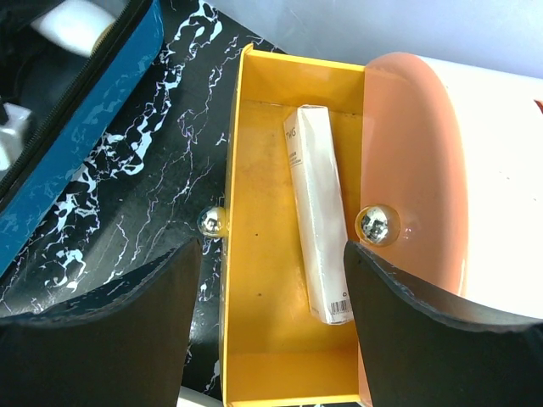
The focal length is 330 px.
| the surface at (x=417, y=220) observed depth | 155 millimeters |
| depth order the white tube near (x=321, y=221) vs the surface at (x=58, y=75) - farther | the surface at (x=58, y=75) |
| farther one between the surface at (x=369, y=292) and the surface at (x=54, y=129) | the surface at (x=54, y=129) |
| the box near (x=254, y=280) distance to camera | 266 millimeters |
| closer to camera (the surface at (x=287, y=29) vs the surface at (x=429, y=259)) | the surface at (x=429, y=259) |
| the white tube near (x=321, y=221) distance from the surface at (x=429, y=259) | 107 millimeters |
